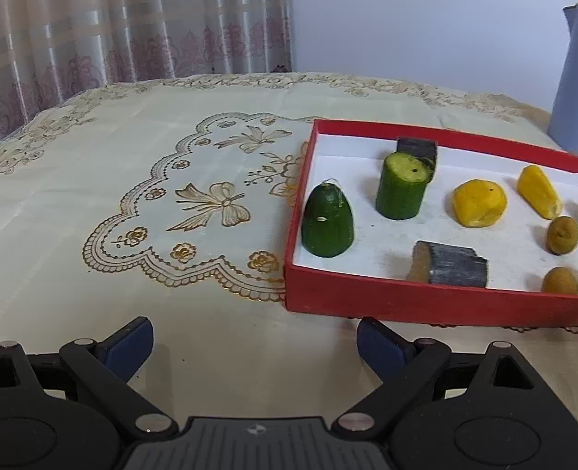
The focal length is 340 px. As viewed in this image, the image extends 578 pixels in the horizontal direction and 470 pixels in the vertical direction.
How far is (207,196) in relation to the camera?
0.871 feet

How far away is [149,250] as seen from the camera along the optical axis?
8.50 inches

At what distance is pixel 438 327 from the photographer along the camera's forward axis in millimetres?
167

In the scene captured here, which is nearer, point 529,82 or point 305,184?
point 305,184

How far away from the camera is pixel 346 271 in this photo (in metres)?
0.200

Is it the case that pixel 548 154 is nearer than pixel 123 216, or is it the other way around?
pixel 123 216

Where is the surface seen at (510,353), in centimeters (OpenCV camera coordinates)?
(6.5, 3.4, 8.1)

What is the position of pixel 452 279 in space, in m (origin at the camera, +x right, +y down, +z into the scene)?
(0.079, 0.021, 0.152)

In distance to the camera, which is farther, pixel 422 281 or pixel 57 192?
pixel 57 192

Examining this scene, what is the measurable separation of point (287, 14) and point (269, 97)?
937 mm

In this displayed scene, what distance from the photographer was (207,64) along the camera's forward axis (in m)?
0.989

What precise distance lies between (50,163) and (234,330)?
332mm

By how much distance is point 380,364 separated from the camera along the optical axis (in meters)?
0.111

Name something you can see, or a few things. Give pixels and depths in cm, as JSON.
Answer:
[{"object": "cream embroidered tablecloth", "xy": [121, 189], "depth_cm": 27.9}, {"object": "red tray", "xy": [420, 299], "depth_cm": 15.3}, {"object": "patterned curtain", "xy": [51, 23], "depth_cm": 58.4}]

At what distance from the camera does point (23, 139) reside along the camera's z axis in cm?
42.1

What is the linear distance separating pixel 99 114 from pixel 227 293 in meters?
0.434

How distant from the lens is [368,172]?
11.24 inches
